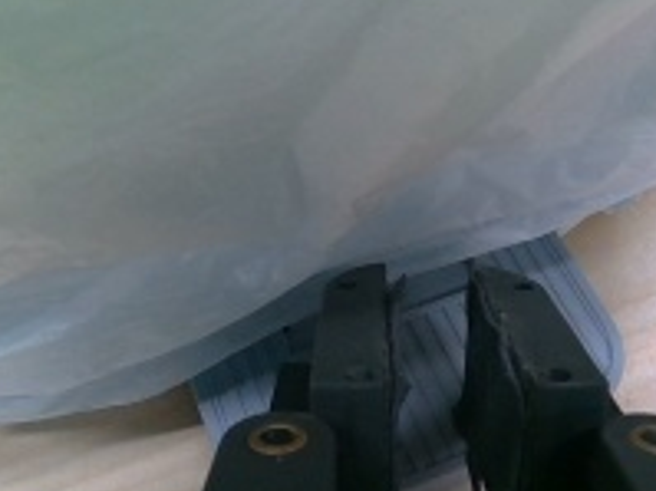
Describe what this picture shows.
A black two-fingered gripper is held over a flat, ribbed grey object on a pale wood-look surface, with a large, pale, plastic-looking sheet or bag covering the upper part of the view.
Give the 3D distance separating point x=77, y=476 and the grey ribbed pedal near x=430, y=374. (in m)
0.064 metres
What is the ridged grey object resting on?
It is resting on a light wood-look surface.
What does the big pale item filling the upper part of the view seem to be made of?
It seems to be made of thin, translucent plastic.
